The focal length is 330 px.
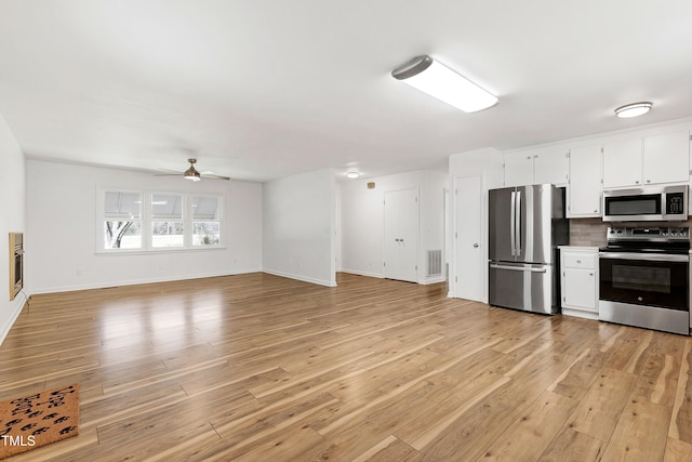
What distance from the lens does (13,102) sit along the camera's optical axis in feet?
10.9

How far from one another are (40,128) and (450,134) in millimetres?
5266

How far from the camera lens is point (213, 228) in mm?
8688

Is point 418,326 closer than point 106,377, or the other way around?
point 106,377

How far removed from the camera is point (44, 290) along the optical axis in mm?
6355

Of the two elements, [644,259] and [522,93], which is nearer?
[522,93]

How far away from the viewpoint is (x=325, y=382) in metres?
2.63

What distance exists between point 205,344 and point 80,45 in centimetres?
277

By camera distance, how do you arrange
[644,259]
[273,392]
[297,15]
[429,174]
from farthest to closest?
[429,174] > [644,259] > [273,392] > [297,15]

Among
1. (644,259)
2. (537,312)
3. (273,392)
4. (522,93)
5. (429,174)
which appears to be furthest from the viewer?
(429,174)

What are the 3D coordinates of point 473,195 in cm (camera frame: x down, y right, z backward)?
(-59, 210, -550)

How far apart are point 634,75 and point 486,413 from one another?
297 cm

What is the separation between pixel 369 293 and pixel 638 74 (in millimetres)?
4696

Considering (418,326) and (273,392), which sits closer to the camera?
(273,392)

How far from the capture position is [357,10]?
6.39 ft

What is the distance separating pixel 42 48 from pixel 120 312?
376 centimetres

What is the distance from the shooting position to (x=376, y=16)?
78.9 inches

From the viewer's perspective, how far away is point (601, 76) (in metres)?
2.79

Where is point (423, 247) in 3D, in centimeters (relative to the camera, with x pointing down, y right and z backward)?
(35, 169, -726)

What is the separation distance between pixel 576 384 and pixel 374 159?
4569 millimetres

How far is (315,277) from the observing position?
296 inches

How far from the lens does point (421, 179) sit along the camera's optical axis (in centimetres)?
732

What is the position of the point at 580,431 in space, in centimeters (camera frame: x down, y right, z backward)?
(121, 141, -201)
